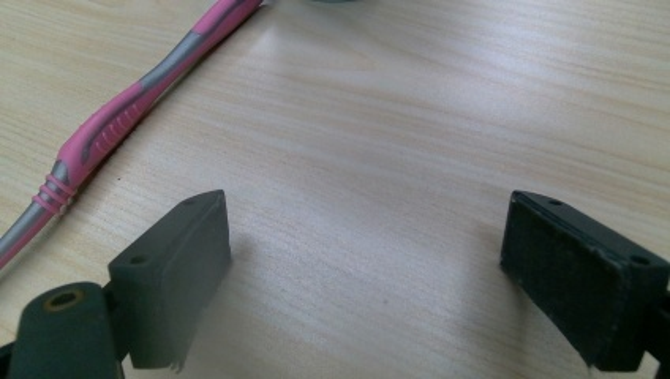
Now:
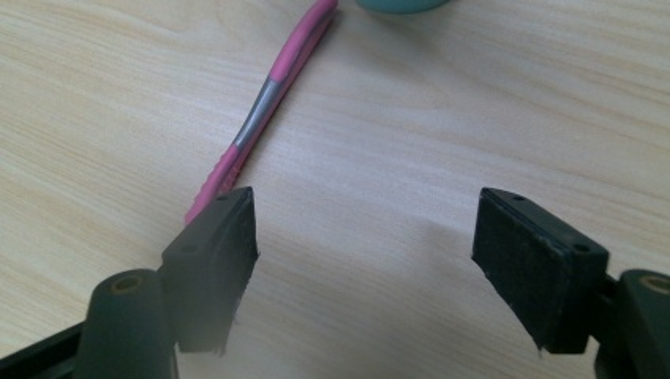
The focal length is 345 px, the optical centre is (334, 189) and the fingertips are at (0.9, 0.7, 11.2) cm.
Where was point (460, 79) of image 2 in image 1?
[385, 49]
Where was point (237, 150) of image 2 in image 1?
[142, 88]
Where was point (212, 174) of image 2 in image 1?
[98, 112]
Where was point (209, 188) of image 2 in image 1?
[89, 126]
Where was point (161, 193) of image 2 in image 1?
[45, 139]
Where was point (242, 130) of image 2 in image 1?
[154, 70]
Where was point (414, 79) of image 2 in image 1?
[340, 48]
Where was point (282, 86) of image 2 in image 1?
[206, 39]
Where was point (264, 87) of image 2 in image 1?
[186, 38]
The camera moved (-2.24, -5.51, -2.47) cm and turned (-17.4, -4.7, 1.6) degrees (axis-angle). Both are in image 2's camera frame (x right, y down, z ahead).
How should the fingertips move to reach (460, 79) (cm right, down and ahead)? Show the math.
Same point in image 1: (385, 49)
Lens distortion: small
Without the rotation = (385, 49) rotated by (17.4, 4.7, -1.6) degrees = (422, -102)
Parallax in y = -102 - 79 = -181 px
Pixels from centre = -102 - 189 = -291 px
Depth = (focal length * move down - pixels from centre * move ahead) / parallax = (345 * (-5.51) - (-291) * (-2.47)) / (-181) = (-1900.95 - 718.77) / (-181) = -2619.72 / (-181) = 14.5 cm
Right of the camera = (x - centre x) * depth / focal length = (460 - 334) * 14.5 / 345 = 5.3 cm
Down from the camera = (y - centre y) * depth / focal length = (79 - 189) * 14.5 / 345 = -4.6 cm
Offset = (right, down, depth) - fingertips = (5.3, -4.6, 14.5) - (0.9, 0.7, 11.2) = (4.4, -5.3, 3.3) cm
Between the fingers? no
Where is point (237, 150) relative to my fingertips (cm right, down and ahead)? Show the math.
Same point in image 1: (142, 88)
Lens distortion: small
Without the rotation = (142, 88) rotated by (17.4, 4.7, -1.6) degrees = (149, -27)
Parallax in y = -27 - 150 = -177 px
Pixels from centre = -27 - 189 = -216 px
Depth = (focal length * move down - pixels from centre * move ahead) / parallax = (345 * (-5.51) - (-216) * (-2.47)) / (-177) = (-1900.95 - 533.52) / (-177) = -2434.47 / (-177) = 13.8 cm
Right of the camera = (x - centre x) * depth / focal length = (237 - 334) * 13.8 / 345 = -3.9 cm
Down from the camera = (y - centre y) * depth / focal length = (150 - 189) * 13.8 / 345 = -1.6 cm
Offset = (right, down, depth) - fingertips = (-3.9, -1.6, 13.8) - (0.9, 0.7, 11.2) = (-4.8, -2.3, 2.6) cm
Between the fingers? no
